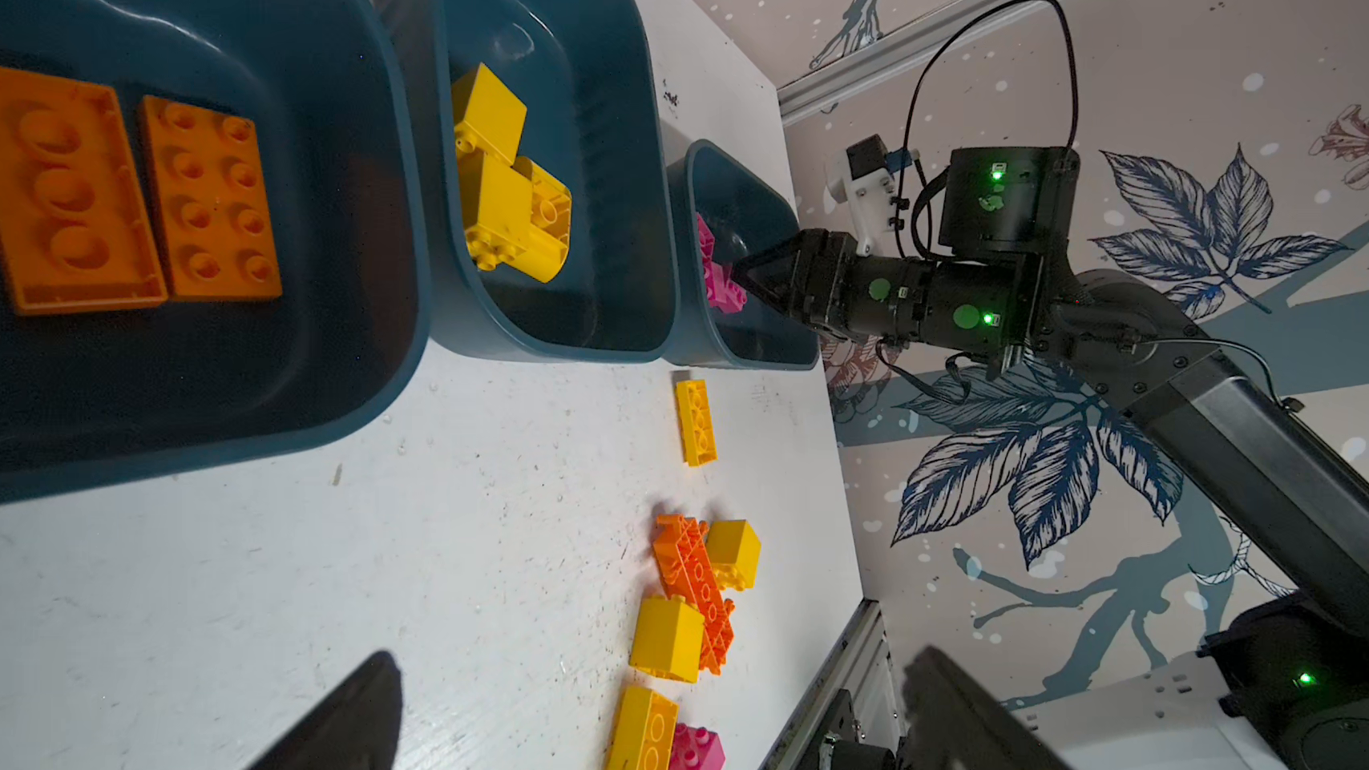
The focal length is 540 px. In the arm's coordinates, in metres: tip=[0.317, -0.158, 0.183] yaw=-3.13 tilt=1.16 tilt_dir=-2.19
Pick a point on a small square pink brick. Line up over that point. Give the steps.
Small square pink brick: at (695, 745)
Spot straight below the gripper: (246, 635)
Offset right in the picture: about 0.266 m
Offset up in the picture: about -0.076 m
Picture right, in the arm's axes = (cos(yaw), sin(yaw)) = (cos(-3.13), sin(-3.13)) = (-1.000, -0.012)
Picture up, in the arm's axes = (-sin(yaw), cos(yaw)) = (0.012, -1.000)
Move = offset right * picture right + offset up * picture up = 0.266 * (-1.000, -0.012) + (-0.076) * (0.012, -1.000) = (-0.267, 0.073) m
Target = tip + move = (0.317, -0.158) + (-0.267, 0.073) = (0.050, -0.085) m
Length of the move = sqrt((-0.267)^2 + 0.073^2) = 0.277 m
Lined up before the move (within 0.02 m)? 0.277 >= 0.02, so no
